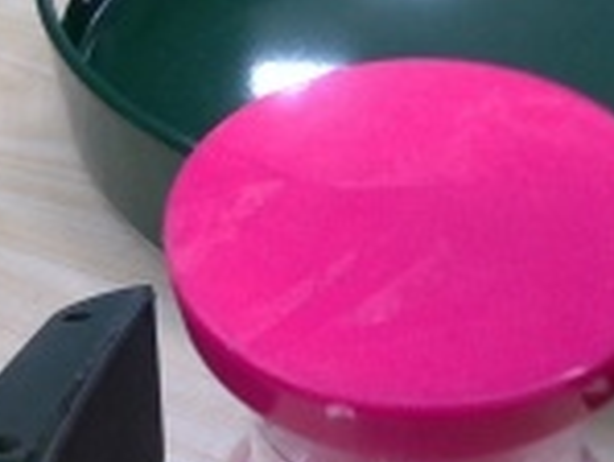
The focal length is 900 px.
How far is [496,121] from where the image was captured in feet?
0.272

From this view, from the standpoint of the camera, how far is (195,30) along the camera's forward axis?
0.327 meters

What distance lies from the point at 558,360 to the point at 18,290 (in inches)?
8.12

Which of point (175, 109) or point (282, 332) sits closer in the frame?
point (282, 332)

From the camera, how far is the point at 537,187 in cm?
7.6

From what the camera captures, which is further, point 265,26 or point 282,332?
point 265,26

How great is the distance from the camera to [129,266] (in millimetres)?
242

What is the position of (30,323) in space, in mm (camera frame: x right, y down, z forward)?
(-70, 24, 228)

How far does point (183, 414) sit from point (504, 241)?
0.475ft

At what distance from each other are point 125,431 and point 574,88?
23.0 cm

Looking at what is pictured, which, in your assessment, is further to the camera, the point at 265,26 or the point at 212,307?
the point at 265,26

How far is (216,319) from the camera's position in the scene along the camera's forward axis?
0.067m

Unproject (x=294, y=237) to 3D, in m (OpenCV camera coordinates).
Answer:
(-0.001, 0.001, 0.074)

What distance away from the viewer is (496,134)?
82mm

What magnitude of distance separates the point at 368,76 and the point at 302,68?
218mm

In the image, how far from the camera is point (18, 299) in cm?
23.6

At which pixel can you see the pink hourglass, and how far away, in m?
(422, 418), 0.054 m

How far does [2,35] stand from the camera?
338 millimetres
